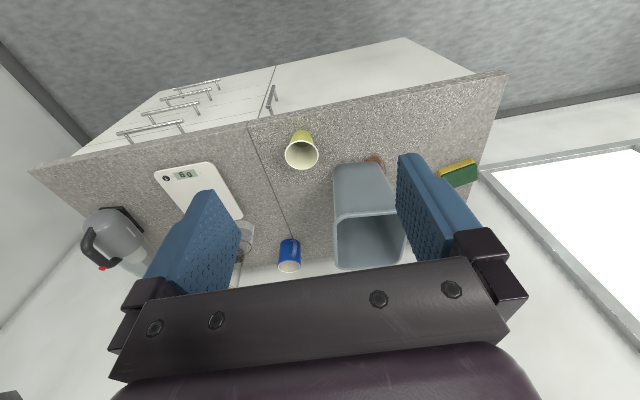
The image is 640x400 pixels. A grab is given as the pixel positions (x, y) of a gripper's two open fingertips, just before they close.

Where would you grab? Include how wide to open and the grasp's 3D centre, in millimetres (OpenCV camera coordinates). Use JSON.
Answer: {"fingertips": [[299, 126], [303, 146]], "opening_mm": 49, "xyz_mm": [-42, -143, 530]}

